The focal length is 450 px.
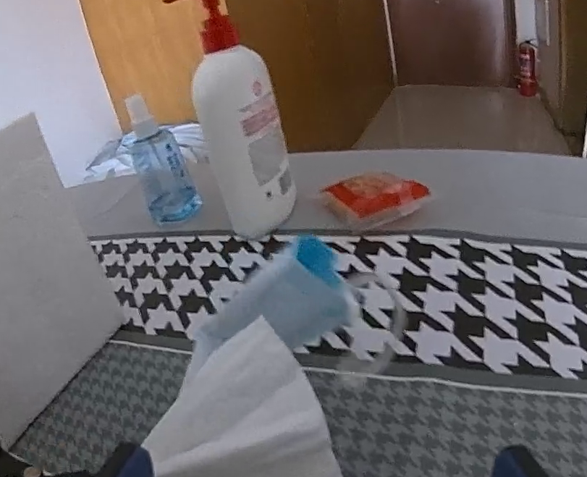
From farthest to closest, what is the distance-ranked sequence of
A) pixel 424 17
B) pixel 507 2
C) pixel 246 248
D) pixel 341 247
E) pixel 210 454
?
pixel 424 17 > pixel 507 2 > pixel 246 248 > pixel 341 247 > pixel 210 454

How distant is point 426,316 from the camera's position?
240 mm

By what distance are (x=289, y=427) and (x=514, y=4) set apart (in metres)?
3.771

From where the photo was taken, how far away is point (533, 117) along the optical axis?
8.617 ft

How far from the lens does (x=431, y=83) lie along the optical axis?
3.517 metres

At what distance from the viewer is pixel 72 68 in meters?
1.391

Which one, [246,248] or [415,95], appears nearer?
[246,248]

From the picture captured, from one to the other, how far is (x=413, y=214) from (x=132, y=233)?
26.4 centimetres

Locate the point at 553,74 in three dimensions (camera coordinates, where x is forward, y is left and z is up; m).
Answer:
(2.405, -1.637, 1.153)

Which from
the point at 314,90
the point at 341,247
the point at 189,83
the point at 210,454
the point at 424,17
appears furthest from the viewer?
the point at 424,17

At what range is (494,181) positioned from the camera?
35.8 cm

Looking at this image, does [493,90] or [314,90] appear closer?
[314,90]

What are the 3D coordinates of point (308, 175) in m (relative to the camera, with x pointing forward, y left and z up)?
(0.432, -0.014, 0.062)

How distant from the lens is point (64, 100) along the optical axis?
4.524ft

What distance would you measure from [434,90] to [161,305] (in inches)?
140.67

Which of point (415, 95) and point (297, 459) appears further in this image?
point (415, 95)

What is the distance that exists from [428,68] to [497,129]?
1219mm

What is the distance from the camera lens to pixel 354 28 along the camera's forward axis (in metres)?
2.499

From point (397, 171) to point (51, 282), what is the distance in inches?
12.03

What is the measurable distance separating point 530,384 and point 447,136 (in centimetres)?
252.6

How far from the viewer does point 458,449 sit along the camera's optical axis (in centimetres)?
16.5

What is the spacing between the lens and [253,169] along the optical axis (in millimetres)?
325

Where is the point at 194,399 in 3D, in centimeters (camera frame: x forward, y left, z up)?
(14.9, 3.6, -5.7)
